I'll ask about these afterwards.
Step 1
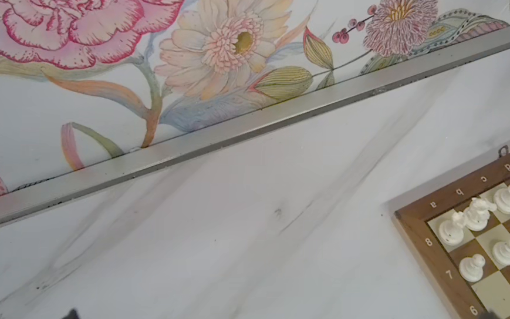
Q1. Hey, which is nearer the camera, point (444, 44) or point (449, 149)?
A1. point (449, 149)

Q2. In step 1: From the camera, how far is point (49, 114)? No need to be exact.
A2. around 0.36 metres

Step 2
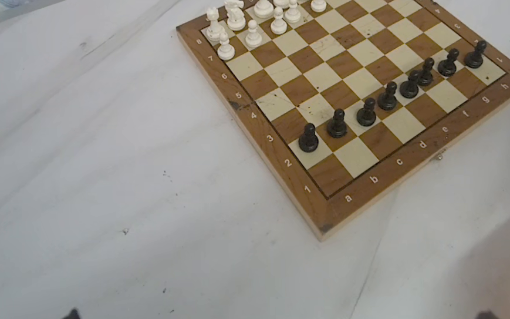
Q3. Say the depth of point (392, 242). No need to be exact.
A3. around 0.29 metres

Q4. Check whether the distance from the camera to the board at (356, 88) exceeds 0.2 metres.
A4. yes

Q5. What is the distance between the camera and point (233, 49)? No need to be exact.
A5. around 0.36 metres

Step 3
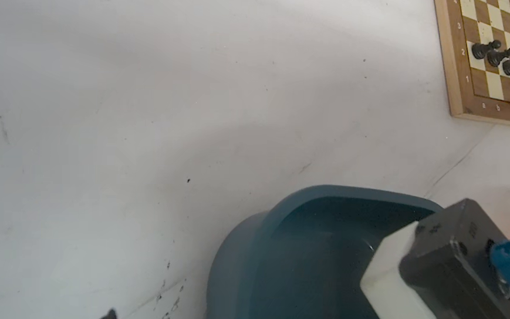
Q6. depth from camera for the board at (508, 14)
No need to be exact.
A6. around 0.42 metres

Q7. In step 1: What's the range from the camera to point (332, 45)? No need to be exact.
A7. around 0.40 metres

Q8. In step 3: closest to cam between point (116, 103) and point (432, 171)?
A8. point (116, 103)

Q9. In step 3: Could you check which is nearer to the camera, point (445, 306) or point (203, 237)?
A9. point (445, 306)

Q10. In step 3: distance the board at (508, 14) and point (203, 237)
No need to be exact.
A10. around 0.42 metres

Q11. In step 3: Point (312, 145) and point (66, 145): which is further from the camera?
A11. point (312, 145)

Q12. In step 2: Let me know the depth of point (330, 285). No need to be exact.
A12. around 0.28 metres

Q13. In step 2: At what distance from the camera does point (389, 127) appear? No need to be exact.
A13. around 0.32 metres

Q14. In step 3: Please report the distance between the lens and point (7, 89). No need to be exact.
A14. around 0.19 metres

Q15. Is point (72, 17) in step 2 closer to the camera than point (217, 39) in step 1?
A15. no

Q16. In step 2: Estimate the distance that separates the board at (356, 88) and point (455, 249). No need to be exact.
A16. around 0.14 metres

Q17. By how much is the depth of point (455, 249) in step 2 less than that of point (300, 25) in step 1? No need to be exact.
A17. 0.09 metres

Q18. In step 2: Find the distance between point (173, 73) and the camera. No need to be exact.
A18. around 0.38 metres

